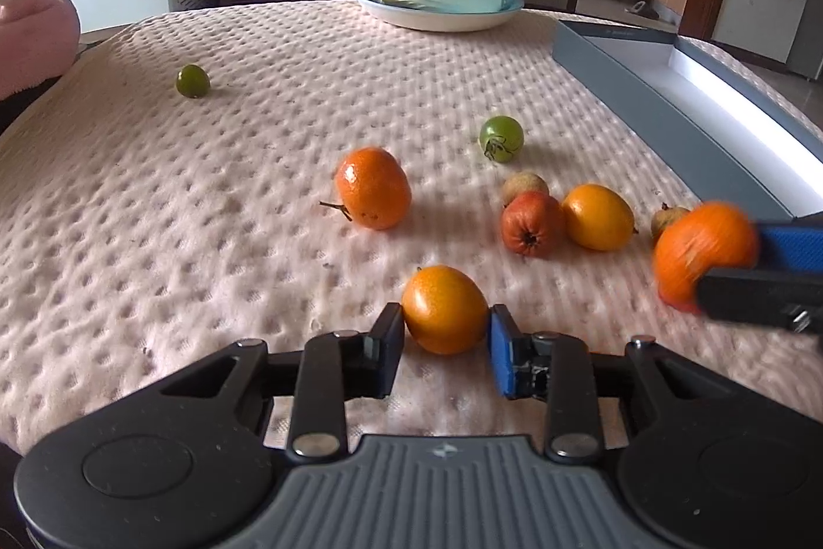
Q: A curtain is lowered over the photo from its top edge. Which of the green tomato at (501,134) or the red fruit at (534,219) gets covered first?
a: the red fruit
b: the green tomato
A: b
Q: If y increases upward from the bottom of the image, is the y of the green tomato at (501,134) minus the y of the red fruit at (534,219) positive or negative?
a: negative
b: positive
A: b
